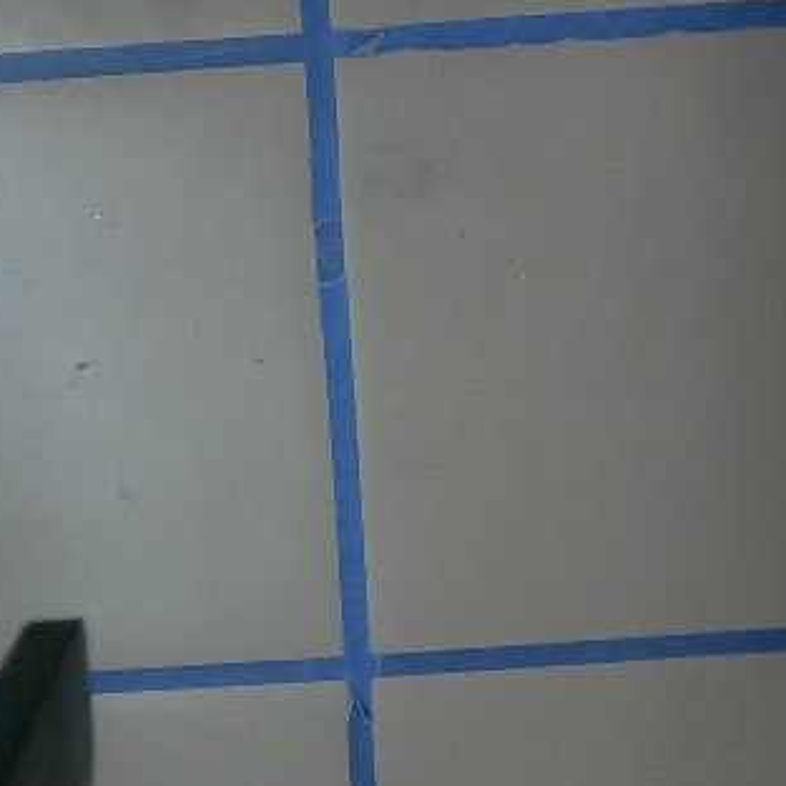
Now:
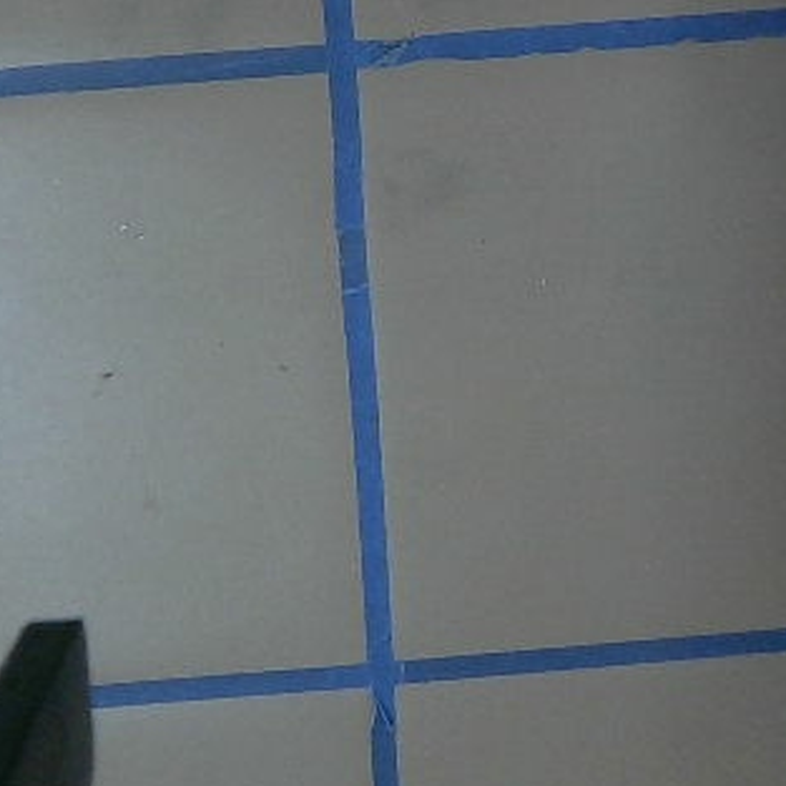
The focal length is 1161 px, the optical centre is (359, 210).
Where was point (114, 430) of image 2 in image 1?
[89, 421]
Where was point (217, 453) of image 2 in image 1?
[192, 445]
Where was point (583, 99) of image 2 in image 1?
[566, 91]
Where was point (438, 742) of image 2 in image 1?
[415, 736]
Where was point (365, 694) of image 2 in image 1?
[341, 687]
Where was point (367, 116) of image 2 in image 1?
[345, 107]
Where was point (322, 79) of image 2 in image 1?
[298, 68]
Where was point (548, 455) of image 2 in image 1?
[528, 452]
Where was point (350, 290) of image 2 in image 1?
[327, 282]
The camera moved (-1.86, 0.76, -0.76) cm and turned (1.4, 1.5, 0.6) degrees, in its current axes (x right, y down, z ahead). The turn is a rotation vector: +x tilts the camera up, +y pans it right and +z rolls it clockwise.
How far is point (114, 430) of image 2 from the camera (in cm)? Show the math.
Match in image 1: (89, 421)
Lens distortion: small
With the camera's turn undone = (89, 421) rotated by (-1.4, -1.5, -0.6) degrees = (58, 455)
Shift in x = 58 − 114 = -56 px
Pixels from centre = 58 − 359 = -301 px
Depth = (focal length × move right − pixels from centre × move ahead) / shift = (1161 × (-1.86) − (-301) × (-0.76)) / (-56) = (-2159.46 − 228.76) / (-56) = -2388.22 / (-56) = 42.6 cm
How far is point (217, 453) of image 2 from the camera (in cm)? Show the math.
Match in image 1: (192, 445)
Lens distortion: small
With the camera's turn undone = (192, 445) rotated by (-1.4, -1.5, -0.6) degrees = (163, 478)
Shift in x = 163 − 217 = -54 px
Pixels from centre = 163 − 359 = -196 px
Depth = (focal length × move right − pixels from centre × move ahead) / shift = (1161 × (-1.86) − (-196) × (-0.76)) / (-54) = (-2159.46 − 148.96) / (-54) = -2308.42 / (-54) = 42.7 cm
